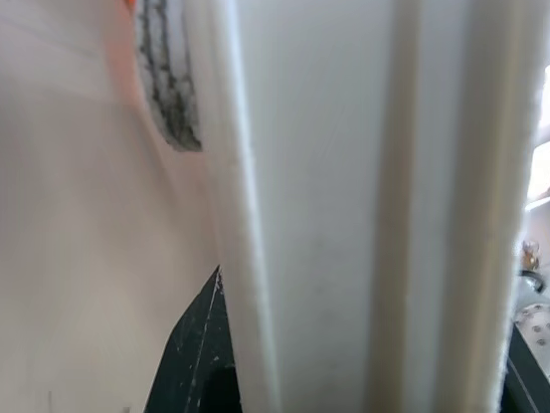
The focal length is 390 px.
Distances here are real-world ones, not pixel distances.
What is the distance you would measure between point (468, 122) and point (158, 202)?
249mm

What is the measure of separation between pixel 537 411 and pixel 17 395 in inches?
6.22

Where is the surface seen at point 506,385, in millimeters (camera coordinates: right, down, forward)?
(38, 29, 61)

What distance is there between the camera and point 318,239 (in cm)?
5.4

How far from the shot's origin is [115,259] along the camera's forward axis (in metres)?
0.213

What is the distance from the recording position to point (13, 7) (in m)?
0.235

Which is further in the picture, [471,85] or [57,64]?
[57,64]

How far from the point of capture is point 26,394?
14.1 centimetres

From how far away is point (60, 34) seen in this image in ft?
0.865

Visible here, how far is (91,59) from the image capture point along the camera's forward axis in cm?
28.1

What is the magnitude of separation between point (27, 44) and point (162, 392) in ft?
0.805

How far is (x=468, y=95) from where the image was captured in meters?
0.050

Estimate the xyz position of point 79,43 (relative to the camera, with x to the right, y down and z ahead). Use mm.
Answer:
(-136, -114, 278)

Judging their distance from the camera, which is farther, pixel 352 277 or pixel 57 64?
pixel 57 64

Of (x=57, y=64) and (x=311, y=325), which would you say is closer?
(x=311, y=325)

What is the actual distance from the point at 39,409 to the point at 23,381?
0.012 m

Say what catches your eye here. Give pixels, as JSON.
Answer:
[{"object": "box", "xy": [368, 216]}]

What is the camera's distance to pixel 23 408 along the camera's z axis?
0.452 feet
